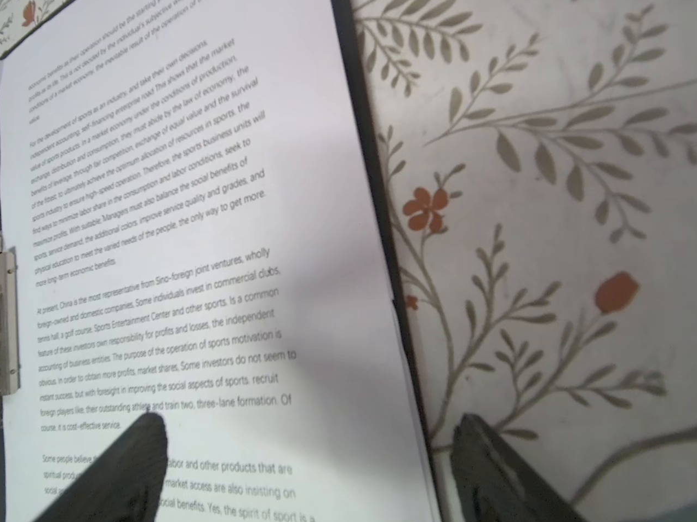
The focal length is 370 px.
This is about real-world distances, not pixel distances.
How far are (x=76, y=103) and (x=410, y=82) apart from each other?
16.5cm

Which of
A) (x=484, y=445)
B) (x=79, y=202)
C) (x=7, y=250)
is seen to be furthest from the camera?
(x=7, y=250)

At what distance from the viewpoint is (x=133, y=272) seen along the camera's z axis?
147mm

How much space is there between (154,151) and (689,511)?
0.186 metres

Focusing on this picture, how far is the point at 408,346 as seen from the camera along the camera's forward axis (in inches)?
4.33

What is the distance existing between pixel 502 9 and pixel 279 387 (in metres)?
0.125

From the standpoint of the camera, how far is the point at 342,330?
11.6 cm

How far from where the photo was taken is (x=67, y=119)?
168 millimetres

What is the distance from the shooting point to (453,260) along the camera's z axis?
106mm

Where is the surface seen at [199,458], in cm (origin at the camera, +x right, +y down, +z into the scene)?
(-5.3, 6.5, 13.2)

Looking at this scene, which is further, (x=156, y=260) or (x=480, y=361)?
(x=156, y=260)

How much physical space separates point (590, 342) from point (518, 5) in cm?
8.4

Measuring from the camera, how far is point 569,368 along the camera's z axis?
0.096 meters

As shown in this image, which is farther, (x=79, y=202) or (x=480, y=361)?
(x=79, y=202)

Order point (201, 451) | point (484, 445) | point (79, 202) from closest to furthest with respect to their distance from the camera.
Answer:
point (484, 445) < point (201, 451) < point (79, 202)

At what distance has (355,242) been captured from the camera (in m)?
0.116

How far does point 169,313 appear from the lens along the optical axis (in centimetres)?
13.9

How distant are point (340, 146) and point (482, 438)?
0.084m

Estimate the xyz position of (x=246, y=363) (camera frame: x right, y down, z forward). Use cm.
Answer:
(-3.6, 3.3, 12.7)

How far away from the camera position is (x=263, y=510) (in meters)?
0.124

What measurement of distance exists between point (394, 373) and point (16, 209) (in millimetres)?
214

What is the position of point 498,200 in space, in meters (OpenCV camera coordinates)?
(0.039, -0.016, 0.102)

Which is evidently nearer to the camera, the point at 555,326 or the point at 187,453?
the point at 555,326
